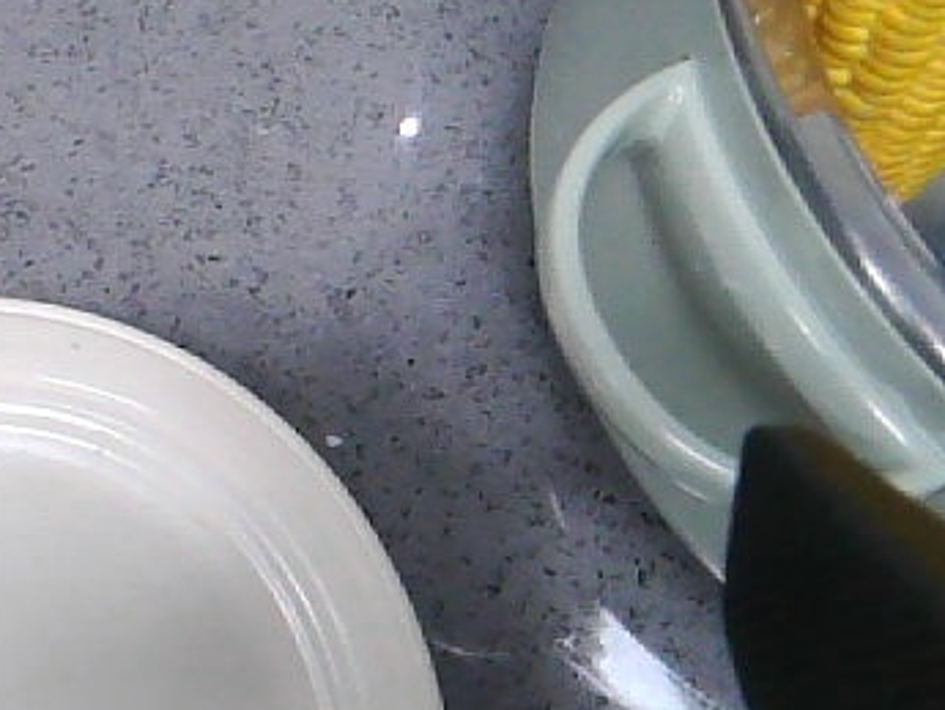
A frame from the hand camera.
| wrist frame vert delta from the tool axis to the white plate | 12.6 cm down |
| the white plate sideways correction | 2.5 cm to the left |
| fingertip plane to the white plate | 11.7 cm |
